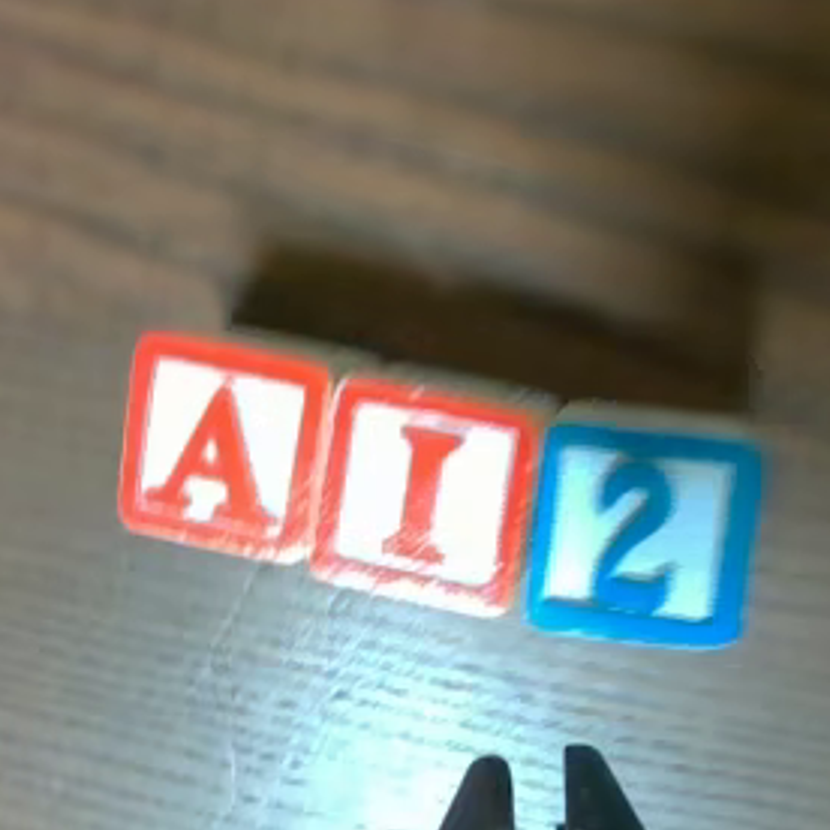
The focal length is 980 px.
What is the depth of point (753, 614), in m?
0.164
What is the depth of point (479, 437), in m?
0.135
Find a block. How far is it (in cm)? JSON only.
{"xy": [651, 476], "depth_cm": 13.2}
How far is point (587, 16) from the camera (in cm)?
15.3
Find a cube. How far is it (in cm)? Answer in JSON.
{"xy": [431, 446], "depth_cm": 13.6}
